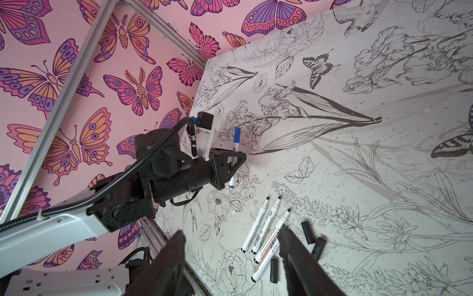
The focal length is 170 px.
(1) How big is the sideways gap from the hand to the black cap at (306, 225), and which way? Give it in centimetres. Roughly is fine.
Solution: Right: 14 cm.
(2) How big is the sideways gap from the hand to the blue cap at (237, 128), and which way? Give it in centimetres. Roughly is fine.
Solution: Right: 2 cm.
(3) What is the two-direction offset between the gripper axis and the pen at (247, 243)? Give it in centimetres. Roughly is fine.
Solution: Right: 4 cm, down: 26 cm.
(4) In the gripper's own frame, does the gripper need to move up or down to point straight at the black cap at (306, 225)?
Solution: Down.
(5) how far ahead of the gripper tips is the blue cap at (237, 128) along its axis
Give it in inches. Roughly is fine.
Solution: Approximately 13 in.
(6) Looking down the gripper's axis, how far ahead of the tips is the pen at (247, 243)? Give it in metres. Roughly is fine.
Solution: Approximately 0.18 m.
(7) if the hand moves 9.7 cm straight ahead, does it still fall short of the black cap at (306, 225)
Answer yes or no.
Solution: Yes.
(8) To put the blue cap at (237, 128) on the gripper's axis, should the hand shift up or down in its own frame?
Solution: Down.
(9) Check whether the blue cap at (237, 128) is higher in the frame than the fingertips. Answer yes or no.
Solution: Yes.
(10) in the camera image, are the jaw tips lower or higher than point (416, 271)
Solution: Higher.
